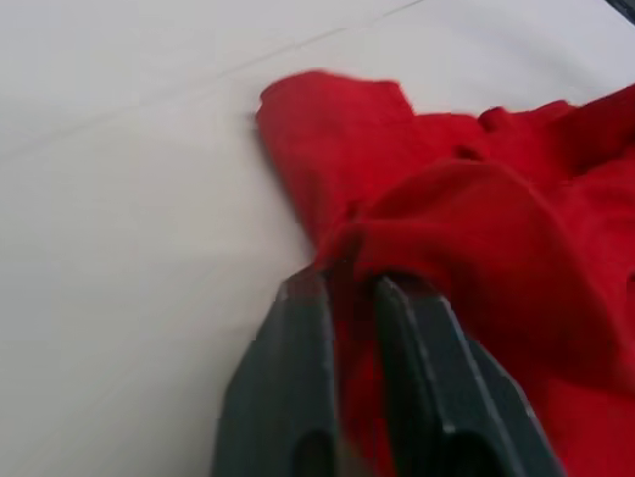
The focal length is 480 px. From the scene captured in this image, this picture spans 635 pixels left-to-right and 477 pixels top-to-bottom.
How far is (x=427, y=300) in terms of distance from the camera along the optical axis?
0.239 ft

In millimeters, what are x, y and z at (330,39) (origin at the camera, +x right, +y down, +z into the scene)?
(5, -80, 194)

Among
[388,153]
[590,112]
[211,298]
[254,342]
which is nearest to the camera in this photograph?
[254,342]

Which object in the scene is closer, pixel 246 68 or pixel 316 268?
pixel 316 268

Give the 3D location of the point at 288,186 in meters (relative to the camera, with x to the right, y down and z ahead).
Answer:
(-0.009, -0.016, 0.146)

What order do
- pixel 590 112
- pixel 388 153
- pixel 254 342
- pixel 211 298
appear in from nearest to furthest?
pixel 254 342 → pixel 211 298 → pixel 388 153 → pixel 590 112

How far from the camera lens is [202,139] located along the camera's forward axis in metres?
0.136

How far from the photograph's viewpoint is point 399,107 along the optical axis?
17.4 centimetres

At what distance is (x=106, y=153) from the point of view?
0.120 metres

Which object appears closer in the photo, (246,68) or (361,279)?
(361,279)

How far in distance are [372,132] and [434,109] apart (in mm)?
48

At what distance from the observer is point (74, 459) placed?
0.082 metres

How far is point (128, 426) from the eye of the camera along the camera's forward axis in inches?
3.47

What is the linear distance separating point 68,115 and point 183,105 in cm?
3.2

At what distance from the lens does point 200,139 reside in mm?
136

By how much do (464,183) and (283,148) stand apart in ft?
0.213

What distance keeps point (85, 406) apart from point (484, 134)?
175 millimetres

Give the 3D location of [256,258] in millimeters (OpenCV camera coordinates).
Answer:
(-15, 5, 121)

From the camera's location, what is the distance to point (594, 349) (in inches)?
3.14

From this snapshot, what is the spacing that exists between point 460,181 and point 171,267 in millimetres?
67

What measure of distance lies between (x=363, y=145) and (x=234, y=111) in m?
0.041

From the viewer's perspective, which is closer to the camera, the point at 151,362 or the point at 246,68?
the point at 151,362

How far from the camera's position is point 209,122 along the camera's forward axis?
141 mm
